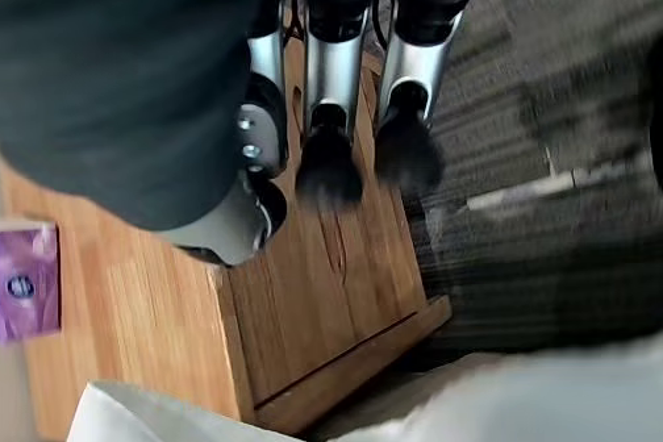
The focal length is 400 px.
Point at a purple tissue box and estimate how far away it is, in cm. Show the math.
Position in the image: (12, 253)
Opposite edges: (9, 220), (14, 340)
Apparent size = sqrt((14 - 9)**2 + (340 - 220)**2) = 120 px
Physical size ~ 12.1 cm
Depth = focal length * physical size / apparent size = 400 * 12.1 / 120 = 40.3 cm
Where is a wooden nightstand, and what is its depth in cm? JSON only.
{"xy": [267, 341], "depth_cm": 36.3}
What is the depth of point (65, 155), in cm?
6.3
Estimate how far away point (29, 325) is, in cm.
40.4
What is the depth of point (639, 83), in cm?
51.7
